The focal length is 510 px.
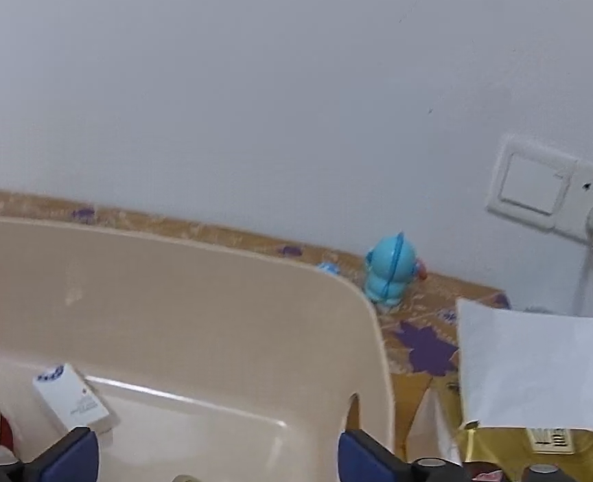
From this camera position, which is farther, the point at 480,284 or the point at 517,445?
the point at 480,284

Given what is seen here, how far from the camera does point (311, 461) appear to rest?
29.2cm

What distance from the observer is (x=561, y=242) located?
0.554 metres

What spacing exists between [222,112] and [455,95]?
0.813 feet

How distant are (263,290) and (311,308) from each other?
0.030 meters

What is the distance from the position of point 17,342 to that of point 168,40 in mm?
352

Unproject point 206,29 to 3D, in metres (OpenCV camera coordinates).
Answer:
(-0.087, -0.226, 0.505)

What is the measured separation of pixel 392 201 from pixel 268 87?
18.2cm

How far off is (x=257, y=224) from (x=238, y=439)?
1.045 ft

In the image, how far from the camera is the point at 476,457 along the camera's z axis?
0.253m

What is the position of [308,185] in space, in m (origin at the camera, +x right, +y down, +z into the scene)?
(0.014, -0.062, 0.567)

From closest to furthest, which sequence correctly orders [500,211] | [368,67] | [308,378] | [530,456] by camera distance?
[530,456], [308,378], [368,67], [500,211]

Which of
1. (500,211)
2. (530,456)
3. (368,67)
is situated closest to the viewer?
(530,456)

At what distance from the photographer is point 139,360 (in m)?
0.327

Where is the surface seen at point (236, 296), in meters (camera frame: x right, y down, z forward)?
(-0.036, 0.033, 0.304)

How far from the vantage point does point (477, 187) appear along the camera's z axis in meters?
0.544

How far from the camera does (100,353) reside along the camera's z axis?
12.88 inches

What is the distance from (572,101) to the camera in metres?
0.487

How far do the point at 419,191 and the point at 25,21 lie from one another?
496mm

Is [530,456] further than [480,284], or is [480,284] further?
[480,284]

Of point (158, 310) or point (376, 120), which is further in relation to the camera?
point (376, 120)

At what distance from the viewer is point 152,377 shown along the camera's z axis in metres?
0.331

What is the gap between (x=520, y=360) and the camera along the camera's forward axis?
0.994 feet
